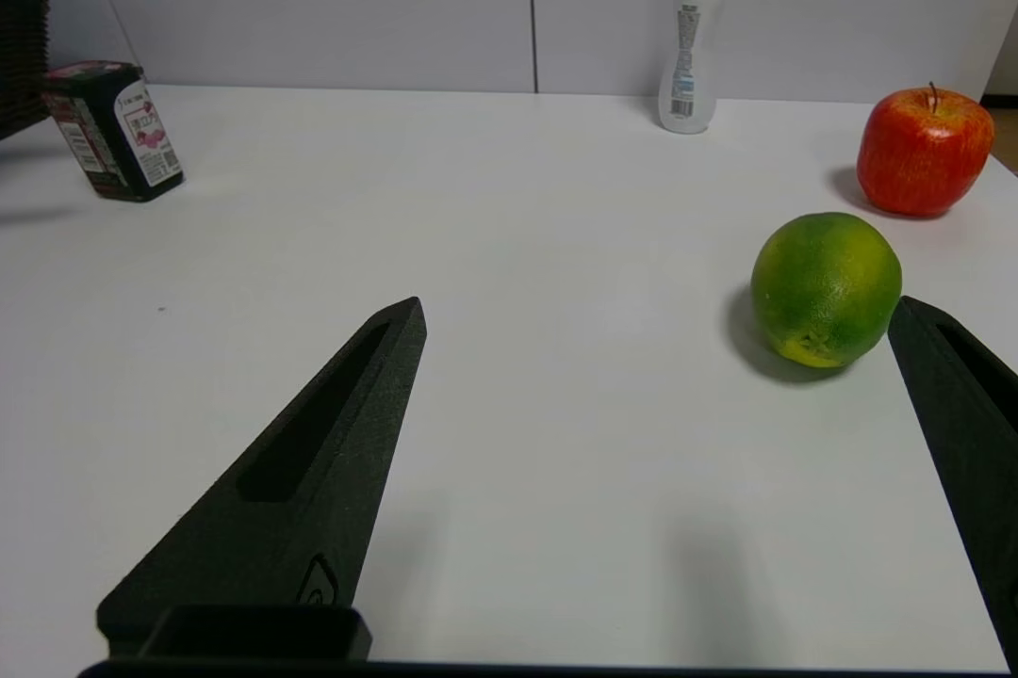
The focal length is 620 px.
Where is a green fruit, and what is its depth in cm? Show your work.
Pixel: (826, 271)
Opposite edges: (794, 361), (853, 216)
Size in pixels = √((853 − 794)² + (361 − 216)²) = 157 px
Actual size ≈ 7.1 cm
Distance = focal length × actual size ÷ size in pixels = 620 × 7.1 ÷ 157 = 28.0 cm
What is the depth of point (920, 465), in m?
0.254
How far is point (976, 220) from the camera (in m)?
0.425
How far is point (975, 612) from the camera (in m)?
0.206
